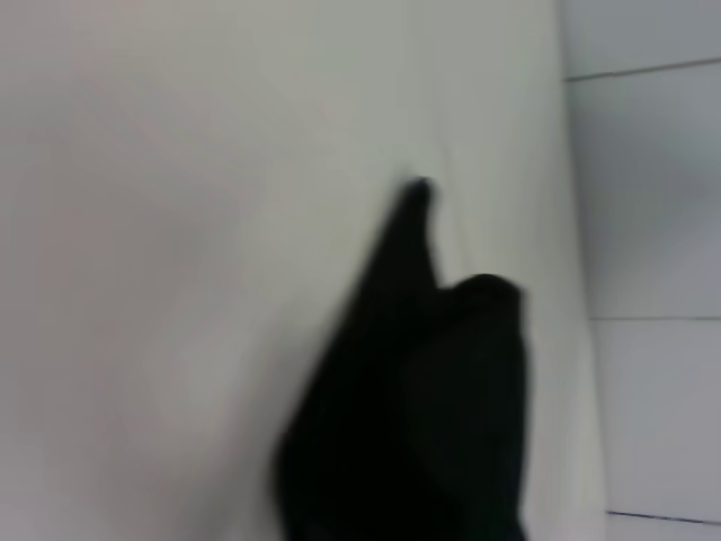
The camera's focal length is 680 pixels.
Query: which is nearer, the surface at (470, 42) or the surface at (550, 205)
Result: The surface at (470, 42).
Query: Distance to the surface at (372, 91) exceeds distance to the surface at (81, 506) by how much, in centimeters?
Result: 14.7 cm.
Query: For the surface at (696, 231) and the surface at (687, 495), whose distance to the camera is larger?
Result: The surface at (687, 495).
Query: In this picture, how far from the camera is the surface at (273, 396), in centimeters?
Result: 19.4 cm.
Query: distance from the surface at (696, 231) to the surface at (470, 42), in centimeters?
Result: 66.9 cm.
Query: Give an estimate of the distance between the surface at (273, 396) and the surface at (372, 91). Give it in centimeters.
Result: 13.8 cm.
